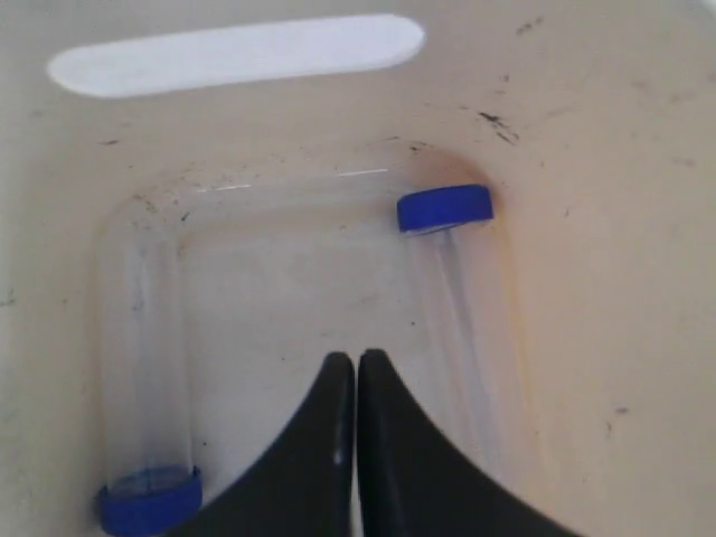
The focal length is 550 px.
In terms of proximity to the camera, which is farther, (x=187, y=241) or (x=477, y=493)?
(x=187, y=241)

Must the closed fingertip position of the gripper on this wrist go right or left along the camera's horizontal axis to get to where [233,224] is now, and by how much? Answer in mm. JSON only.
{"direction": "left", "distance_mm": 47}

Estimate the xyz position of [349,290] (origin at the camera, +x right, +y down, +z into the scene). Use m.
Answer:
(-0.003, 0.018, 0.216)

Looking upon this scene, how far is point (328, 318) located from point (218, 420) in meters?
0.06

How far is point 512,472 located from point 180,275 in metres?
0.15

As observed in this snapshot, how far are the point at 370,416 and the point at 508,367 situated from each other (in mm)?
139

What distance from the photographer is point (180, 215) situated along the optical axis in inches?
8.43

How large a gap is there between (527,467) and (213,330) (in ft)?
0.43

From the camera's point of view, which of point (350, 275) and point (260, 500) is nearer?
point (260, 500)

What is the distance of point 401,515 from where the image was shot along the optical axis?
6.2 centimetres

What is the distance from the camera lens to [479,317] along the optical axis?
216mm

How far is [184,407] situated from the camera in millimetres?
213

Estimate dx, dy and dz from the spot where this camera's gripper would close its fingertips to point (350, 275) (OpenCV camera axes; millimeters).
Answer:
(-2, -20, 96)

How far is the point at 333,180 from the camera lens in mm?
213

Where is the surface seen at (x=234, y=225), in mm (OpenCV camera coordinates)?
(-48, -8, 215)

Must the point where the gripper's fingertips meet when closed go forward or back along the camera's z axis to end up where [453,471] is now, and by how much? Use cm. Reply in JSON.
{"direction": "back", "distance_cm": 4.7}

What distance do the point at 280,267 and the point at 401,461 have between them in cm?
14.6

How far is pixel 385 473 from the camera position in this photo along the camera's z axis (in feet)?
0.24

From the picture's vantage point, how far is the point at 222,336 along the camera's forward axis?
215mm

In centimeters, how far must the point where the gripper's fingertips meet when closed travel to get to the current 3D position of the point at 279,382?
10.2

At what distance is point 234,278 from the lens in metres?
0.21

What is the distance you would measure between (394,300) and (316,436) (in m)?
0.14

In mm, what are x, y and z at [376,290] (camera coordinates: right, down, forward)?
(8, 18, 216)

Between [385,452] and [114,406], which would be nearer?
[385,452]

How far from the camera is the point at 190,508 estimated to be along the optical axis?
0.20 metres
